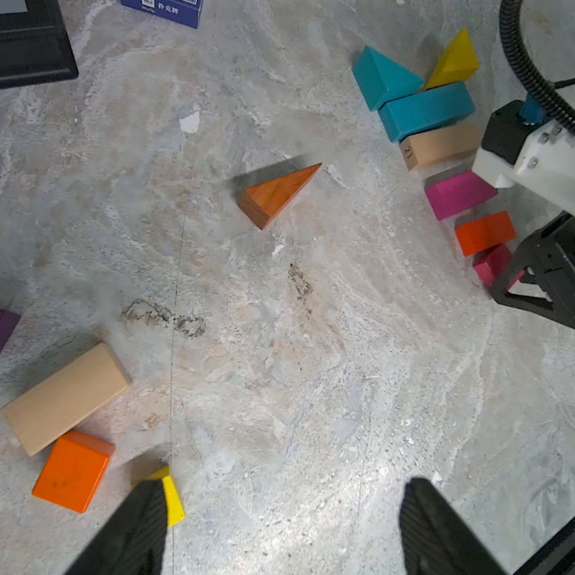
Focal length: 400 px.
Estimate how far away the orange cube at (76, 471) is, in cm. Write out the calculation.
Physical size ≈ 2.9 cm
Edge pixels: (48, 458), (100, 482)
Size in the image = √((100 - 48)² + (482 - 458)²) = 57 px
Depth = focal length · physical size / size in the image = 400 · 2.9 / 57 = 20.4 cm
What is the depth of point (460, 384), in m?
0.316
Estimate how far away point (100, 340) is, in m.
0.254
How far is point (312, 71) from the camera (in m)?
0.336
